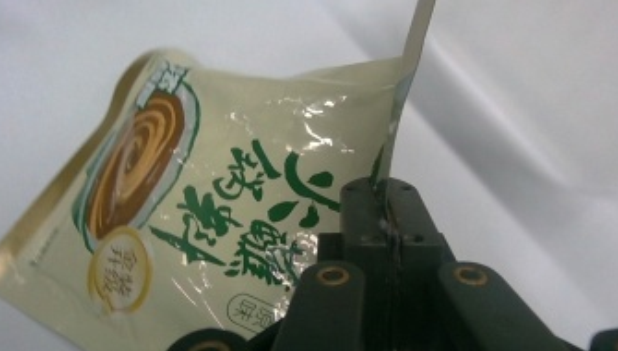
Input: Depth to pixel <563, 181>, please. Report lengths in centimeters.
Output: 18.4 cm
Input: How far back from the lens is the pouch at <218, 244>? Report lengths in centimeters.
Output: 15.9 cm
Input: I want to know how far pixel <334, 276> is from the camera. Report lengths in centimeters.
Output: 7.6 cm
